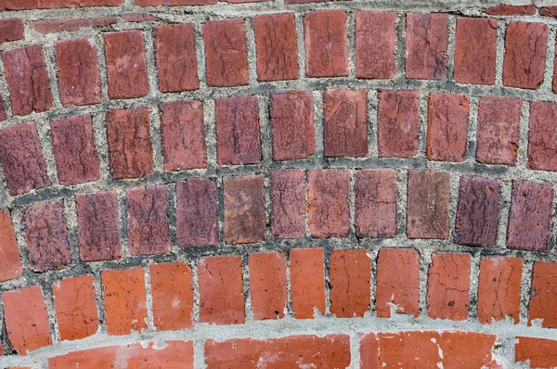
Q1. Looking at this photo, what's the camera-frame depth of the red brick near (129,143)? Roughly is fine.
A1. About 4 feet from the camera.

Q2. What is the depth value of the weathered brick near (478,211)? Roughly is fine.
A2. The weathered brick near (478,211) sits about 4 feet away.

